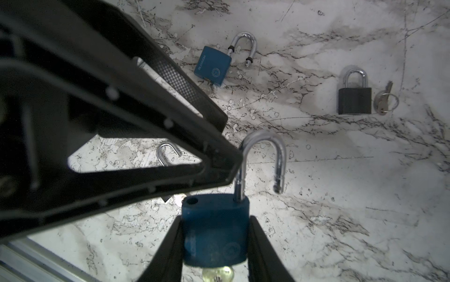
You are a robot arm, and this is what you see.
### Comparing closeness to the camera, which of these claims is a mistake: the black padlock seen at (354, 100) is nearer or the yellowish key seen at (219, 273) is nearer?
The black padlock is nearer.

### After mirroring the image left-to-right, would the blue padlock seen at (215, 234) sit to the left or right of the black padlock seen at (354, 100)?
Right.

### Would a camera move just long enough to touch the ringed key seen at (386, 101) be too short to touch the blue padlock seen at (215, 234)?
No.

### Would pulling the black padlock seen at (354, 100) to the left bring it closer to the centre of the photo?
Yes.

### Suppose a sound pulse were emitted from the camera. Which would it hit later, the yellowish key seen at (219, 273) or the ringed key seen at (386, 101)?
The ringed key.

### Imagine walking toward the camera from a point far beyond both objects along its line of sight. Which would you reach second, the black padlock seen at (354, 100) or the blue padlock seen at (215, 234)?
The blue padlock.

